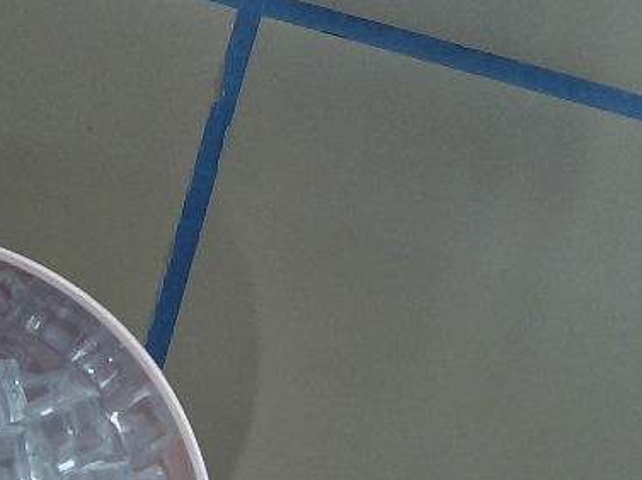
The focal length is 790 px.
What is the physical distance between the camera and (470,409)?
1.114ft

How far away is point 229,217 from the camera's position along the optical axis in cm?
32.8

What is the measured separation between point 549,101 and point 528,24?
3.3 centimetres

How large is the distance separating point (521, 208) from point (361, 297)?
0.076 meters

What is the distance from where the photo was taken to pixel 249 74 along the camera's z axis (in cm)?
32.7

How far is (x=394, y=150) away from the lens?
1.093 ft

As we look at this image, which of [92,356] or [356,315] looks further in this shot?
[356,315]

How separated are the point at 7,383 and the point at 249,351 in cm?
10.2

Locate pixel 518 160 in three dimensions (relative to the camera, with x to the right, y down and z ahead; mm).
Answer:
(82, -33, 338)

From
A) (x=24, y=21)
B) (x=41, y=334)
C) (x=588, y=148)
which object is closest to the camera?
(x=41, y=334)

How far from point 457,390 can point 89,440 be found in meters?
0.156

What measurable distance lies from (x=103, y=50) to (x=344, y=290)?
142mm

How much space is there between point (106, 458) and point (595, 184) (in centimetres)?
22.5

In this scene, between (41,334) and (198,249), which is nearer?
(41,334)

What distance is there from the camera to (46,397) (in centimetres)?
26.6

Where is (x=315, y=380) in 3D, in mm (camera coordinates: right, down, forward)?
(-2, 59, 333)

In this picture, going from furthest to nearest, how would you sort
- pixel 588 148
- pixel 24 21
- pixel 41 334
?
pixel 588 148 > pixel 24 21 > pixel 41 334

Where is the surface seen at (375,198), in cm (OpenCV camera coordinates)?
(2.3, -1.7, 33.3)

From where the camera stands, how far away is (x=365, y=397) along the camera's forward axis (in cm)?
33.5

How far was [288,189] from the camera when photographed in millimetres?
330

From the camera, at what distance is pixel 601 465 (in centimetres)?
34.5

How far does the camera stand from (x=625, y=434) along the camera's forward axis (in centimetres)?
34.6
